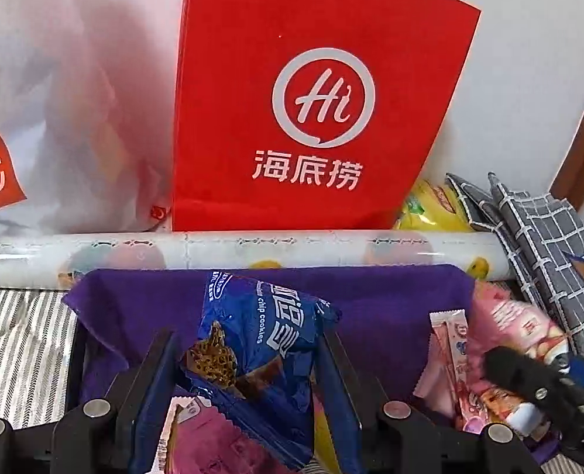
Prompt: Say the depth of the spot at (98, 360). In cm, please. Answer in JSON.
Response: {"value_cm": 18.9}

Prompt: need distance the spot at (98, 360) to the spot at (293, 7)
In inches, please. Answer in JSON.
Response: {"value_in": 10.6}

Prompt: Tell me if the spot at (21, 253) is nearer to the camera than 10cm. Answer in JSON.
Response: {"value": false}

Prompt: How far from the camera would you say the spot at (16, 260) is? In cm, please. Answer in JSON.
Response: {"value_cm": 21.1}

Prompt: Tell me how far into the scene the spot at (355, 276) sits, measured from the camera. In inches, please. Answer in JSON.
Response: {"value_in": 11.8}

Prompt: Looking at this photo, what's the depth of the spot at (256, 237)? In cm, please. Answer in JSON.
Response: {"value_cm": 28.1}

